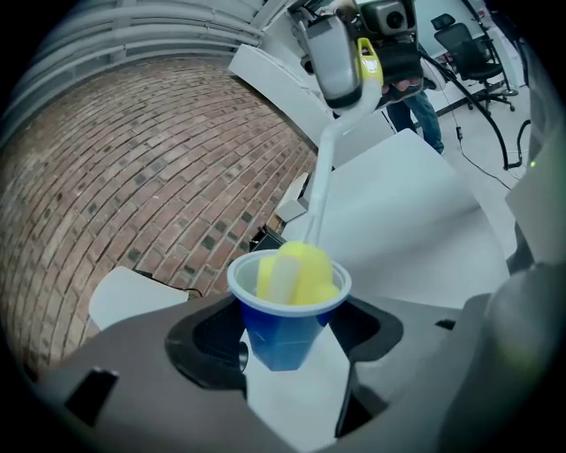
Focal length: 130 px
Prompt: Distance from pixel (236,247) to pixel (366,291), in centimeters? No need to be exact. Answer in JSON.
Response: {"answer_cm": 44}

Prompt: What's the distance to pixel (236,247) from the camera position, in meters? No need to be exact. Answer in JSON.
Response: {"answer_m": 0.49}

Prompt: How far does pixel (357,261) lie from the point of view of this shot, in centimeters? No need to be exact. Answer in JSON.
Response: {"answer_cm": 24}

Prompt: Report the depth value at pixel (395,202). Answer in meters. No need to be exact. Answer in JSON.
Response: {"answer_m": 0.24}

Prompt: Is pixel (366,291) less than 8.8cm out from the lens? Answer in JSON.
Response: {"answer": false}

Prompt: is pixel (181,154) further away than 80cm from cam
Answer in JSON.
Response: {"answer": false}

